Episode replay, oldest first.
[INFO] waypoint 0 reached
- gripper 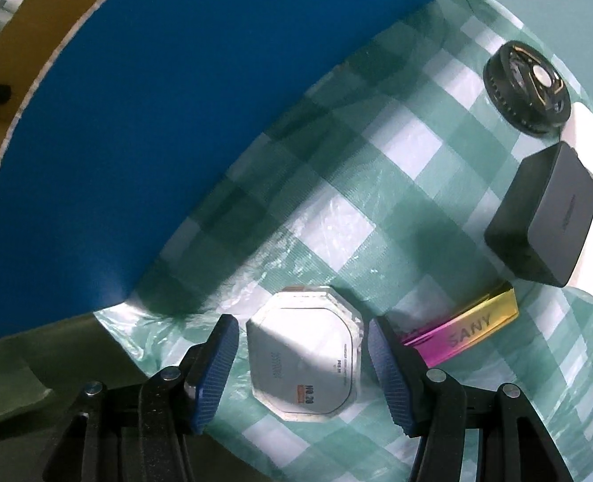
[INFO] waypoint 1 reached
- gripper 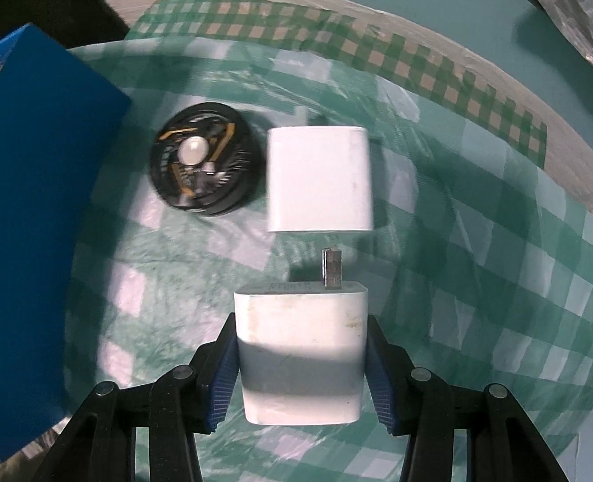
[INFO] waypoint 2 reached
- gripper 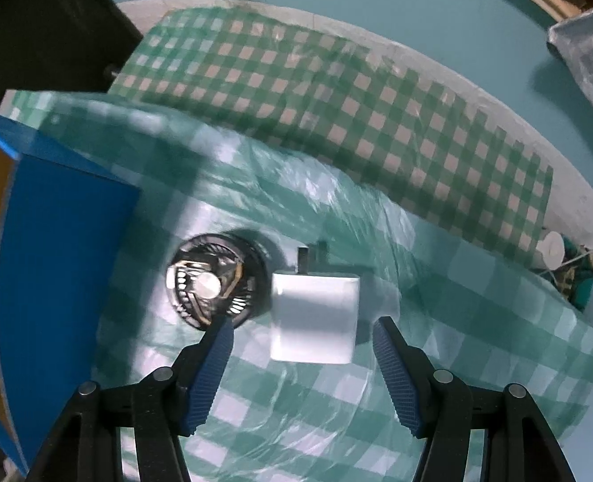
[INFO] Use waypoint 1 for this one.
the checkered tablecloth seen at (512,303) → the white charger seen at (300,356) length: 14.5 centimetres
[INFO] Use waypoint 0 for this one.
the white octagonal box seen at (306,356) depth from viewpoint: 11.0 centimetres
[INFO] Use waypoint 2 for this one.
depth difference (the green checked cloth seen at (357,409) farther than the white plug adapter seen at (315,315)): 2.3 centimetres
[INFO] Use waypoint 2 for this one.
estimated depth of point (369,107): 48.6 centimetres
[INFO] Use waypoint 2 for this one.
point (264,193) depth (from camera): 16.8 centimetres
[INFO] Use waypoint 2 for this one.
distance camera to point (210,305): 14.4 centimetres
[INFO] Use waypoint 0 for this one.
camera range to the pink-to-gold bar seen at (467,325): 11.0 centimetres
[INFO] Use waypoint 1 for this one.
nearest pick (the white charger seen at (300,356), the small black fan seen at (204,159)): the white charger
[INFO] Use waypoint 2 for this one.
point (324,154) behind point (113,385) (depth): 31.0 centimetres
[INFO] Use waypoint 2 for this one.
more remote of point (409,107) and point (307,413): point (409,107)
